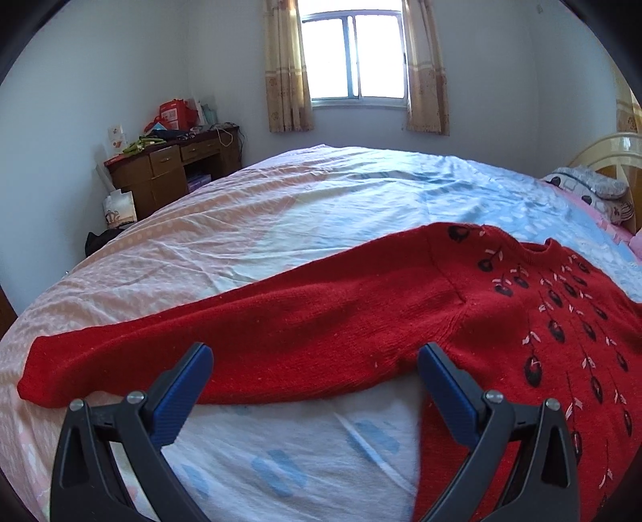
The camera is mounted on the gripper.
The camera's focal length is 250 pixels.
How far off is the bed sheet seen at (321, 209) from whoever took this picture? Report lengths in mm. Just the number. 384
How far from the camera would you say point (354, 66) is? Report lengths in mm. Just the number. 1472
Is it the brown desk seen at (169, 169) or the red knitted sweater seen at (502, 321) that's closer to the camera? red knitted sweater
Please report the distance between the lens and point (381, 359). Report lengths in mm. Just the number. 144
How far would I have to move to get from the brown desk seen at (169, 169) to the bed sheet seen at (321, 209) in a straight line? Report lengths in mm. Just the number. 1464
From where this photo was taken, how far away is point (193, 372)? Report lengths in mm. Just the number. 87
Point (269, 224) or point (397, 373), farther from camera? point (269, 224)
